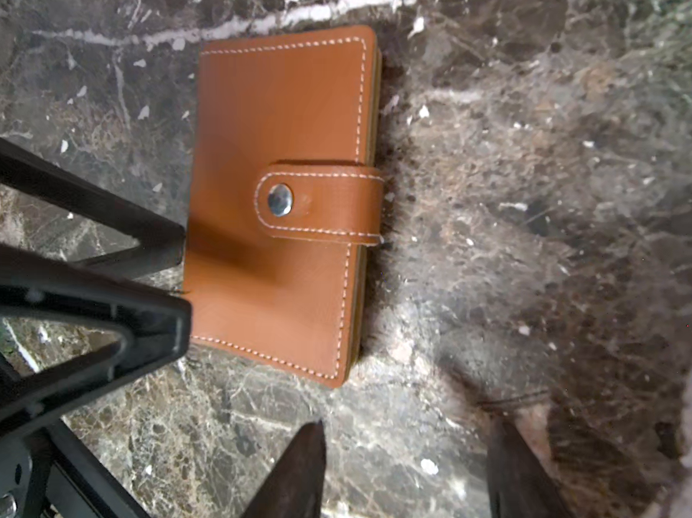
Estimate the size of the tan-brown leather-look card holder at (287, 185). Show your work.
True span ≈ 10.2 cm
Edge pixels: (274, 364), (298, 35)
Span in pixels = √((298 − 274)² + (364 − 35)²) = 330 px
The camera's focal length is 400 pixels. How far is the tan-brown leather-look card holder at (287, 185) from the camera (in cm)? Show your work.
Distance = focal length × true span ÷ span in pixels = 400 × 10.2 ÷ 330 = 12.4 cm
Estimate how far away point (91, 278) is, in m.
0.089
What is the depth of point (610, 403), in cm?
10.6
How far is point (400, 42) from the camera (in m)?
0.134
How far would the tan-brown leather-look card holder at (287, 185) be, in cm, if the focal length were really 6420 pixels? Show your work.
Distance = focal length × true span ÷ span in pixels = 6420 × 10.2 ÷ 330 = 198.4 cm
